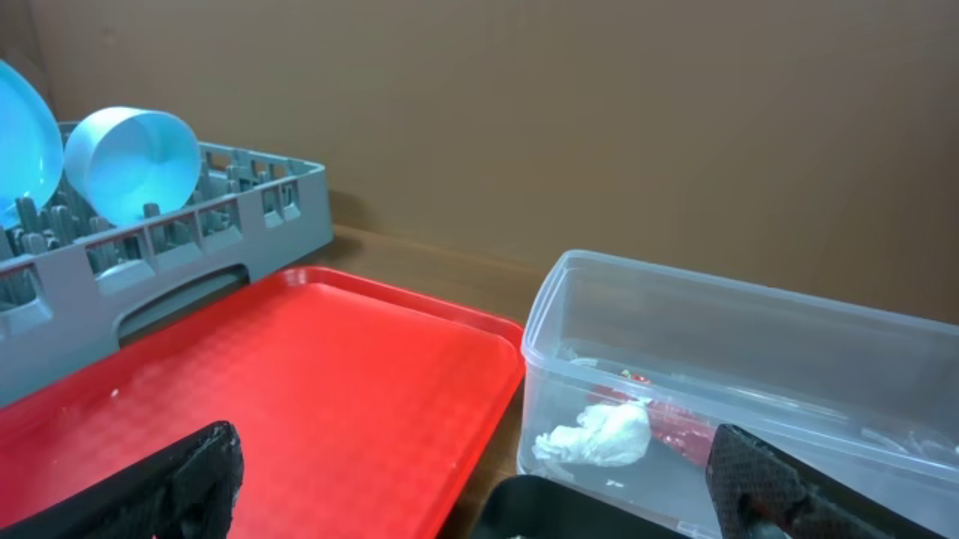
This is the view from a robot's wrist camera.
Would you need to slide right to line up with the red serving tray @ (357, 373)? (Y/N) N
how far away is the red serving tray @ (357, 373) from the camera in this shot 40.2 cm
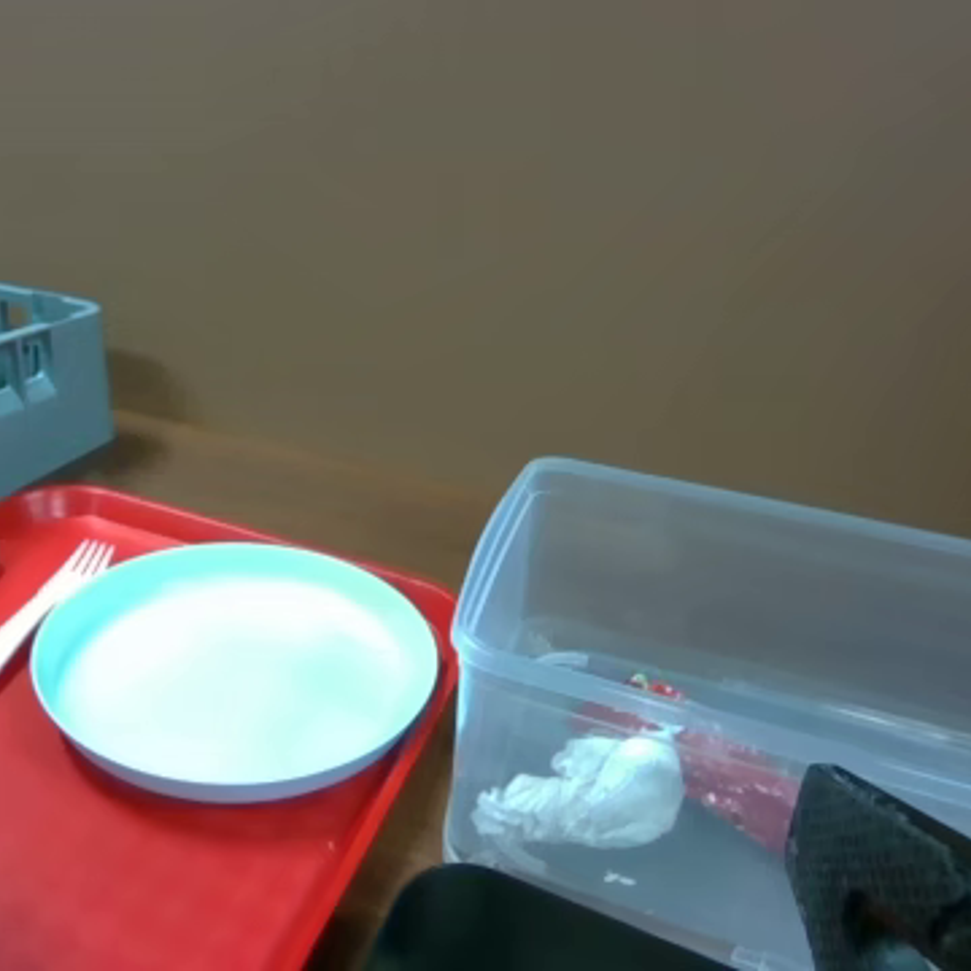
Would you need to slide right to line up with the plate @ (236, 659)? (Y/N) N
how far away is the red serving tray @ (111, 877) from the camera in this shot 30.3 cm
